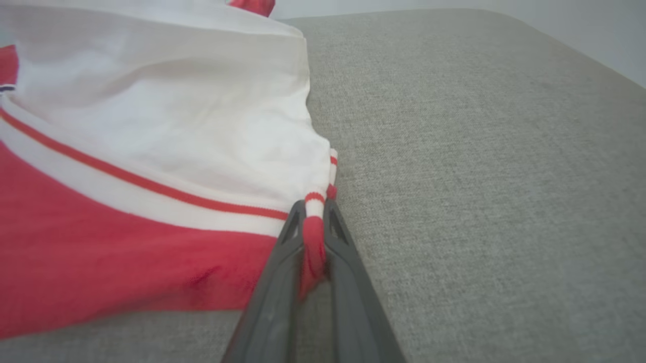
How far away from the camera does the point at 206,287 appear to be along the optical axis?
0.09m

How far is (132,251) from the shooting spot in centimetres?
9.3

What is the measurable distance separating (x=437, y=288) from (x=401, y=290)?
13mm

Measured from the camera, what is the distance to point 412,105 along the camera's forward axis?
0.14m

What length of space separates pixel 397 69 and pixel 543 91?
0.319 feet

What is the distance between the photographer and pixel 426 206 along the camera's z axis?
4.08 inches

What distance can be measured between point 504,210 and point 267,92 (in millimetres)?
144

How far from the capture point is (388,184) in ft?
0.36

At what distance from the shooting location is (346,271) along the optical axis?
70 mm

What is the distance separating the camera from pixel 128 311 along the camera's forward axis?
0.280ft

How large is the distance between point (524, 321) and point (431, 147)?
0.08 metres

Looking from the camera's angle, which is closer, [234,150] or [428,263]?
[428,263]

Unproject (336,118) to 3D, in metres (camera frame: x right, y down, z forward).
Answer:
(0.007, -0.046, 0.137)

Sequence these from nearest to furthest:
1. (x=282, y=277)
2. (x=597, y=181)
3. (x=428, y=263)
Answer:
(x=282, y=277)
(x=428, y=263)
(x=597, y=181)

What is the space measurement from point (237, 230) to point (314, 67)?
133 millimetres

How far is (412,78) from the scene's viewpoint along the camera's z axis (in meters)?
0.16

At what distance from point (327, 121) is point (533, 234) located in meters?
0.11

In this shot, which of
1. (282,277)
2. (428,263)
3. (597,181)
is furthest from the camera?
(597,181)

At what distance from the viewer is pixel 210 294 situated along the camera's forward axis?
0.09m

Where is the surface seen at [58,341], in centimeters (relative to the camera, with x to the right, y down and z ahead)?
(-8.9, 4.7, 7.6)

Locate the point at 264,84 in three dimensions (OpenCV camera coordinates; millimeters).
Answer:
(-39, -76, 160)

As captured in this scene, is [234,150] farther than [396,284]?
Yes

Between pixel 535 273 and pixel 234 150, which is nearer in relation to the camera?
pixel 535 273
